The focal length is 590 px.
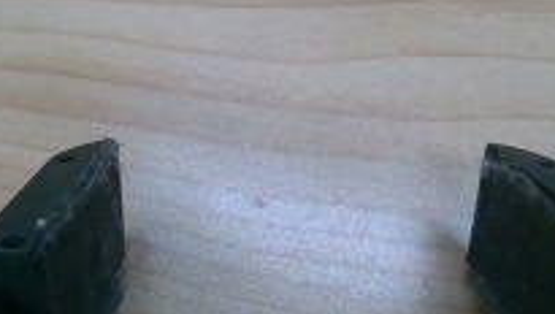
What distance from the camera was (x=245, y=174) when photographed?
0.114m

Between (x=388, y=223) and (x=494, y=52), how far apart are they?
5.0 cm

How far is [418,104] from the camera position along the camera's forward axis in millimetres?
125

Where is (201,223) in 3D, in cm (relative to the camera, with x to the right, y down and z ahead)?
(-1.4, 1.2, 10.8)

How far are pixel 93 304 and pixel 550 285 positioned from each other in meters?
0.060

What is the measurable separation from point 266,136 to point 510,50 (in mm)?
59

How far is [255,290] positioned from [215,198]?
19 mm

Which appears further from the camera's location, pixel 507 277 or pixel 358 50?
pixel 358 50

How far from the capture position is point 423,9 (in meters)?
0.138

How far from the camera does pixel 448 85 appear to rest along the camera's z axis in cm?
12.7

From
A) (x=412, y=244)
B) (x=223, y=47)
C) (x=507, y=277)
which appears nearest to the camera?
(x=507, y=277)

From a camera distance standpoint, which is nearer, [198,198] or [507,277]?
[507,277]

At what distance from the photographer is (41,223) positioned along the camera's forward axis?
0.067 meters

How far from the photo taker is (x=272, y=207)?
0.364 feet

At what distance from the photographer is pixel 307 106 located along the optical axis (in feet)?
0.402

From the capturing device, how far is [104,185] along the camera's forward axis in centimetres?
8.3

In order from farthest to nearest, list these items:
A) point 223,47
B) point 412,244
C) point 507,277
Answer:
point 223,47 > point 412,244 > point 507,277

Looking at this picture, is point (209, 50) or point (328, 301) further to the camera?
point (209, 50)

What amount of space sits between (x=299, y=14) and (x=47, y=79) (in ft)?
0.188

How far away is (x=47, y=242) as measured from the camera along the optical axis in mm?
65

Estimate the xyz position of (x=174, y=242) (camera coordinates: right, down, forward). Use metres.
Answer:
(-0.019, 0.016, 0.106)

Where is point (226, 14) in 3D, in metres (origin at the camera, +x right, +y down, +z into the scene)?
(-0.012, -0.032, 0.134)
